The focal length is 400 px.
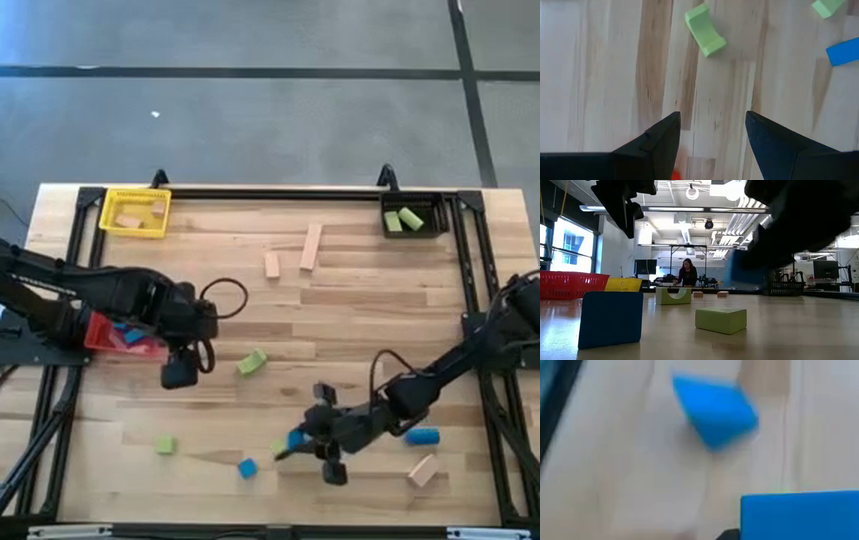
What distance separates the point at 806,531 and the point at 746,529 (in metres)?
0.014

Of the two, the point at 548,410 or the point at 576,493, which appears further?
the point at 548,410

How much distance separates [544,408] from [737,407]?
4.93 inches

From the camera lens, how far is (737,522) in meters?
0.168

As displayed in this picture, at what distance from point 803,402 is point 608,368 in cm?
12.8

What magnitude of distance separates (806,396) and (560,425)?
0.140 meters

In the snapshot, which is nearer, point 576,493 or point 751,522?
point 751,522

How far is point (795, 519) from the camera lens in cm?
9.2

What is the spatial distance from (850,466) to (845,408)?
3.3cm

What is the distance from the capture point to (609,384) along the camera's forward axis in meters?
0.251

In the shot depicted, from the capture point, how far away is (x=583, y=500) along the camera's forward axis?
0.203 meters

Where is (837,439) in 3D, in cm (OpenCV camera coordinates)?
(6.3, -0.5, 17.5)

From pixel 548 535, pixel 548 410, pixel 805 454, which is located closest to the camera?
pixel 805 454

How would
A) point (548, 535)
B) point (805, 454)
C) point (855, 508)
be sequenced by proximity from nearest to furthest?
point (855, 508) → point (805, 454) → point (548, 535)

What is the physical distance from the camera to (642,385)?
241 mm

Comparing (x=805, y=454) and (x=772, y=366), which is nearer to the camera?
(x=805, y=454)

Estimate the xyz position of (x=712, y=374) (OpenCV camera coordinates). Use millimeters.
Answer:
(9, -42, 228)

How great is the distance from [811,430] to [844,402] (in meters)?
0.022

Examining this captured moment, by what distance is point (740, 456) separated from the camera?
0.188 metres

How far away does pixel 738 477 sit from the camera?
0.594ft

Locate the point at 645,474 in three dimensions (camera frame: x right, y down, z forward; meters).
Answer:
(-0.025, 0.012, 0.201)

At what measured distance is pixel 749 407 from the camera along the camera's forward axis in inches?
7.88

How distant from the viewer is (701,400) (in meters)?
0.186
